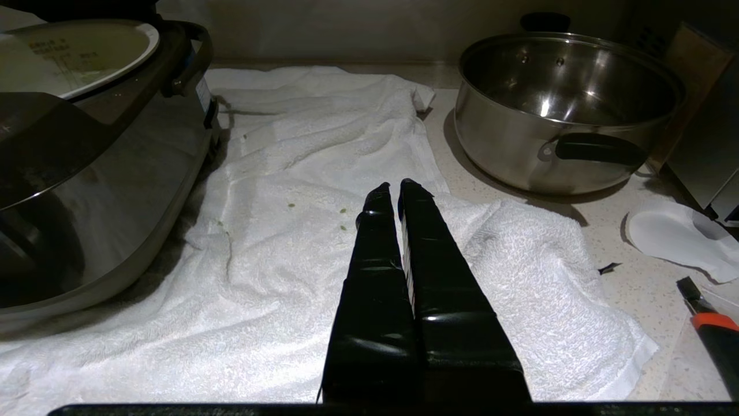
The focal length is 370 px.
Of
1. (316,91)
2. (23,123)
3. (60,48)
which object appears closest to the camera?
(23,123)

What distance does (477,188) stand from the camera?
47.4 cm

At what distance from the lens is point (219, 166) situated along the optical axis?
490 millimetres

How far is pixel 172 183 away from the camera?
37.6 cm

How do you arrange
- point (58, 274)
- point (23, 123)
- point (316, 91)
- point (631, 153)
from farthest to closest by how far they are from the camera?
point (316, 91) → point (631, 153) → point (58, 274) → point (23, 123)

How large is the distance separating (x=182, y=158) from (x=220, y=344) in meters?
0.198

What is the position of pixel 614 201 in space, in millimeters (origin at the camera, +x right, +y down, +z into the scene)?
(301, -13, 453)

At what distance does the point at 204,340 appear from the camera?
328 millimetres

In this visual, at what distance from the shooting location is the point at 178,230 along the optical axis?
0.415 meters

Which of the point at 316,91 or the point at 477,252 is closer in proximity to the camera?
the point at 477,252

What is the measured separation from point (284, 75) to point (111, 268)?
43.8 cm

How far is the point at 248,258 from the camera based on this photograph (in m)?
0.386

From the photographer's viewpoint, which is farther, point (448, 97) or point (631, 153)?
point (448, 97)

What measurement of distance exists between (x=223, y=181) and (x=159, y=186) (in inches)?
4.50

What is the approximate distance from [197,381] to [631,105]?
0.578 meters

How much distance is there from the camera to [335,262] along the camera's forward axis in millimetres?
383

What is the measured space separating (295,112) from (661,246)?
492 mm

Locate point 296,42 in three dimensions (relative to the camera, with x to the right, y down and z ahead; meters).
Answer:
(-0.124, -0.298, 0.657)

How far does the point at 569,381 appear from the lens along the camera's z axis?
0.268 m

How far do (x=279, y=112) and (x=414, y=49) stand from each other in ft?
0.871

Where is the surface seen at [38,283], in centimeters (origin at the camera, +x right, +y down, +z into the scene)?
(-24.6, 5.3, 28.3)

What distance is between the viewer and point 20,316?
30.6 cm

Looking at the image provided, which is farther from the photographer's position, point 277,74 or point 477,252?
point 277,74
